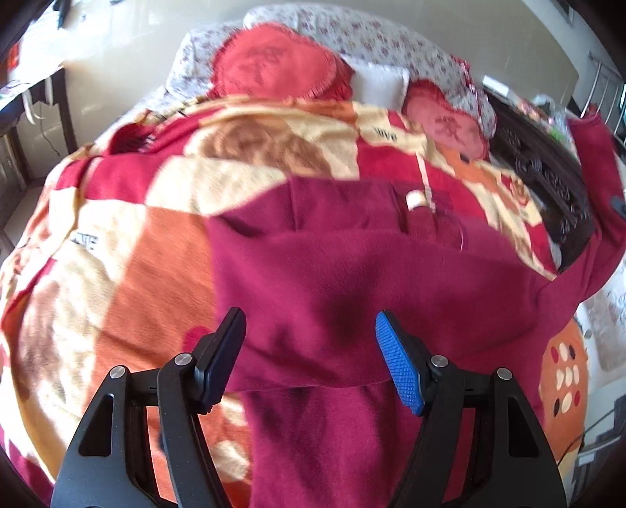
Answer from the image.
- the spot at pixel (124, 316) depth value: 15.2 cm.
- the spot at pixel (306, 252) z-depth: 18.8 cm.
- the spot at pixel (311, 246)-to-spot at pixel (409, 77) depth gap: 41.1 cm.
